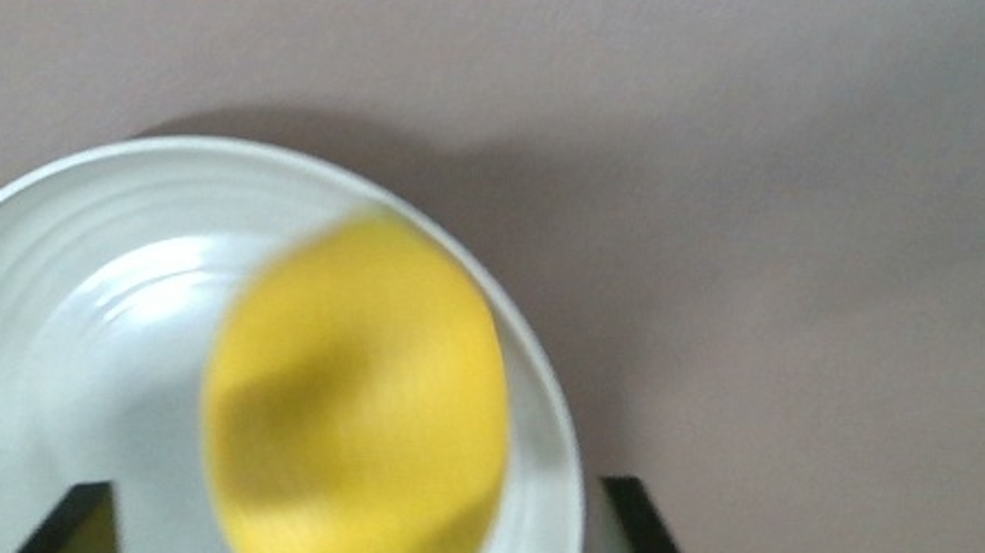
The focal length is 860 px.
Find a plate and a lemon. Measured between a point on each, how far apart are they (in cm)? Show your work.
Plate: pixel (47, 340), depth: about 25.2 cm
Lemon: pixel (355, 399), depth: about 17.8 cm
Gap in the image plane: about 9.7 cm
Depth gap = 25.2 - 17.8 = 7.4 cm
Distance = sqrt(gap in the image plane^2 + depth gap^2) = sqrt(9.7^2 + 7.4^2) = 12.2 cm
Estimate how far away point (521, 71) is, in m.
0.226
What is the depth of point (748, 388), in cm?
23.2
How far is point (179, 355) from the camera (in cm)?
24.9
